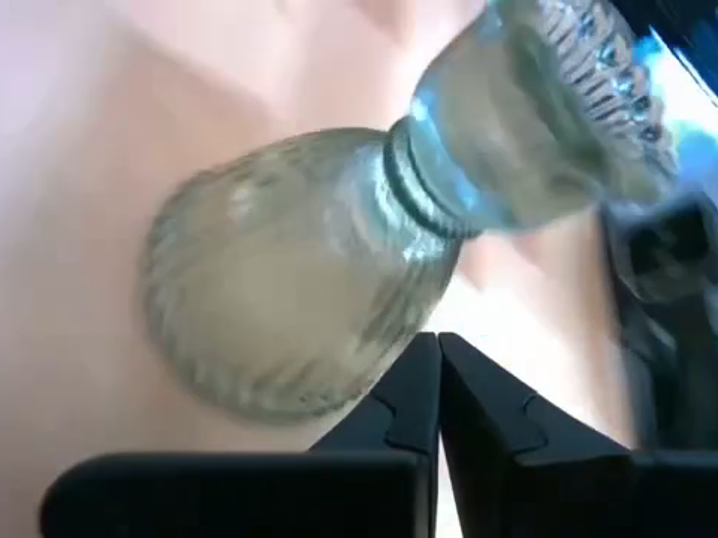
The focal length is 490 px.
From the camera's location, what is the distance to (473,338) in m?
0.168

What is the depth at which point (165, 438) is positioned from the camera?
10.0 cm

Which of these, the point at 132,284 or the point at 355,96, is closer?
the point at 132,284

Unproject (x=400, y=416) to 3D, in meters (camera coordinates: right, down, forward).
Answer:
(0.006, 0.020, 0.067)

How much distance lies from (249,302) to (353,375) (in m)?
0.033

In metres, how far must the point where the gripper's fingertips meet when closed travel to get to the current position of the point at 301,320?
0.035

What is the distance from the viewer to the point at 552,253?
0.728 feet

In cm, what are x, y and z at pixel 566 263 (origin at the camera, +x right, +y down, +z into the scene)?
(10.0, -0.3, 22.6)

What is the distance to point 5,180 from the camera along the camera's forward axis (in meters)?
0.102

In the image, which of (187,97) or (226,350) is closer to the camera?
(226,350)

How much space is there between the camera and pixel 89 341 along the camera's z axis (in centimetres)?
9.8

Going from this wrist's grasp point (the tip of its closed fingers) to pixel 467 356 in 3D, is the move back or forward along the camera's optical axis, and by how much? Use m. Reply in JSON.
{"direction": "back", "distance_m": 0.018}

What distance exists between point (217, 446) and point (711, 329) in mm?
233

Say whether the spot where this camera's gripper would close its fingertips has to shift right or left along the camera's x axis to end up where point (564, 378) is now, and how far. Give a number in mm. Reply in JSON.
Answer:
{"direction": "right", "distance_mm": 67}

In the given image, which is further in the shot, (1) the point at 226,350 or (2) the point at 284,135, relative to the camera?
(2) the point at 284,135

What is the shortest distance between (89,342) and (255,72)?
0.093m

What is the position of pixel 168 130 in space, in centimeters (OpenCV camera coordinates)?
(-4.7, -3.5, 12.5)

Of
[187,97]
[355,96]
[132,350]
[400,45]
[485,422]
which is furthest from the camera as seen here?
[400,45]

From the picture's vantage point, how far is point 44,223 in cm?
10.3

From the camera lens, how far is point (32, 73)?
0.366 feet

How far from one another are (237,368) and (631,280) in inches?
8.50

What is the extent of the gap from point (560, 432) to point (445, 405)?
0.029m

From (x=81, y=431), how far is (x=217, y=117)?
85 mm

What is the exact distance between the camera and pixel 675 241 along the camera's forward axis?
0.792ft

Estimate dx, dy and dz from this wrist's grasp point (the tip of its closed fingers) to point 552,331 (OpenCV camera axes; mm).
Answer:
(64, 6, 92)

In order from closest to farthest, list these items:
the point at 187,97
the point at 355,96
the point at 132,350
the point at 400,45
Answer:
the point at 132,350, the point at 187,97, the point at 355,96, the point at 400,45

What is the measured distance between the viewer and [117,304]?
0.104 meters
